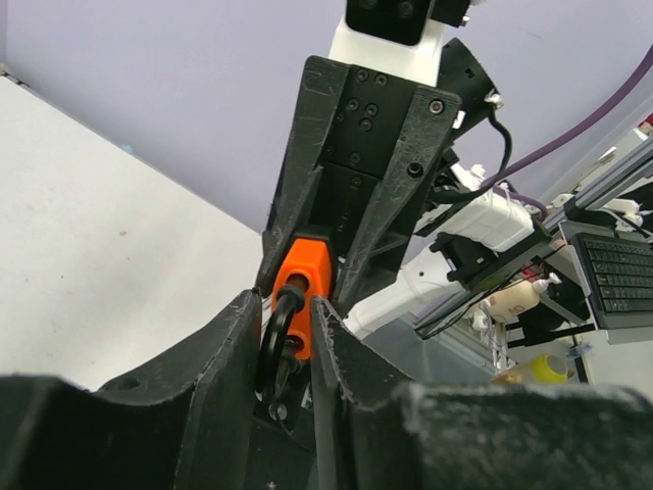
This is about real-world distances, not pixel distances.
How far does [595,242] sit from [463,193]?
1.411 ft

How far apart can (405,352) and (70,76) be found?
34.41 inches

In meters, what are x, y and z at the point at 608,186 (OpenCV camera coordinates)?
(0.426, -0.089, 0.693)

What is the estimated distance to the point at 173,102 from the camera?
82.9 cm

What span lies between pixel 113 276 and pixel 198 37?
429 mm

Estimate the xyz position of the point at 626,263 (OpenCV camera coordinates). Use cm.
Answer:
(48.2, 3.1, 73.4)

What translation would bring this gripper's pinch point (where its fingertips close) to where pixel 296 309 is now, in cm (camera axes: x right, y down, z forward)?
(0.4, 0.4, 0.7)

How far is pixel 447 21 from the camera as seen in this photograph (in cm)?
21.9

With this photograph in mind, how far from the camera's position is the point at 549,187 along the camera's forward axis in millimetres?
831

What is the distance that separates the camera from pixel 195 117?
839 millimetres

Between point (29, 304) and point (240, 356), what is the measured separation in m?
0.616

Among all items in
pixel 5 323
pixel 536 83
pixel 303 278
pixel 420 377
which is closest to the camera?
pixel 303 278

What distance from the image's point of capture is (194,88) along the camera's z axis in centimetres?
80.4

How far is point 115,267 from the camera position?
0.689m

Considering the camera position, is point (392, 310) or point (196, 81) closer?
point (392, 310)

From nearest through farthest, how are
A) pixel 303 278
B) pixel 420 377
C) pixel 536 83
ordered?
pixel 303 278 < pixel 536 83 < pixel 420 377

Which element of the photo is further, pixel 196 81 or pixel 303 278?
pixel 196 81

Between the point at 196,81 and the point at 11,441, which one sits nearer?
the point at 11,441

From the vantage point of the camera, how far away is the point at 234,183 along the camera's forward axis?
2.986 ft

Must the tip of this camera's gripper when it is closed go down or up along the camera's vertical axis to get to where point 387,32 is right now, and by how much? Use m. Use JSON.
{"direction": "up", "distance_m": 0.126}

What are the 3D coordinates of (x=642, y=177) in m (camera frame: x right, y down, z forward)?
(0.461, -0.099, 0.671)

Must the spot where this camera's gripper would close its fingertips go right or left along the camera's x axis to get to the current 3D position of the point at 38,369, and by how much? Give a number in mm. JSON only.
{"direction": "left", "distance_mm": 358}

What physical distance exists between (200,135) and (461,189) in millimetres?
619

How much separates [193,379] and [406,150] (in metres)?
0.160

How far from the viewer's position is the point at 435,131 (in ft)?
0.683

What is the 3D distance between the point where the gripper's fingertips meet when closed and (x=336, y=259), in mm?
50

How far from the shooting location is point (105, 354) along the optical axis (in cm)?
59.9
